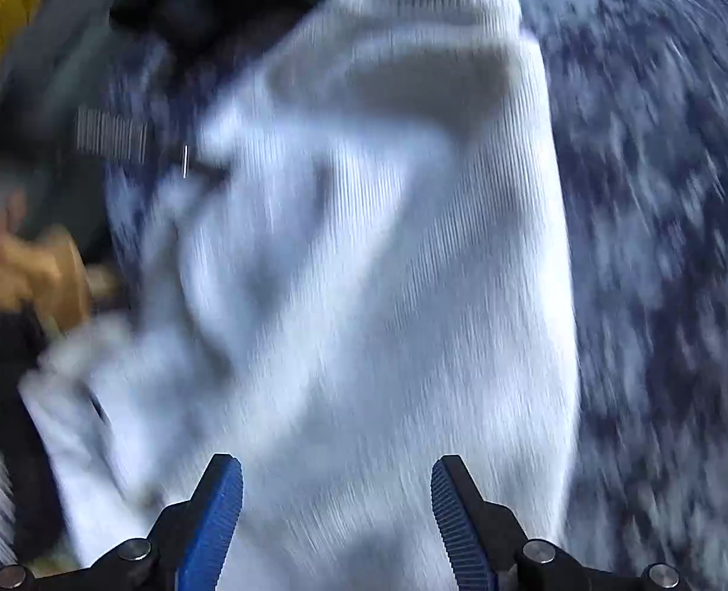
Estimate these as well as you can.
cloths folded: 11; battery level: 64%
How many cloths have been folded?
11 cloths have been folded.
The point at (442, 572) vs the point at (559, 101): is the first one nearer the camera? Reply YES or NO.
YES
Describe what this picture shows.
A blurry close view from a gripper shows a crumpled piece of fabric lying on a surface, with two gripper fingers at the bottom edge.
Depth-wise, the point at (604, 294) or the point at (348, 4): which comes first?
the point at (604, 294)
which one is more distant the point at (213, 76) or the blanket @ (693, 237)
the point at (213, 76)
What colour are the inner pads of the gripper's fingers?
Blue
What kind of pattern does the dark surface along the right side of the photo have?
It has a mottled, blotchy pattern of dark and lighter patches.
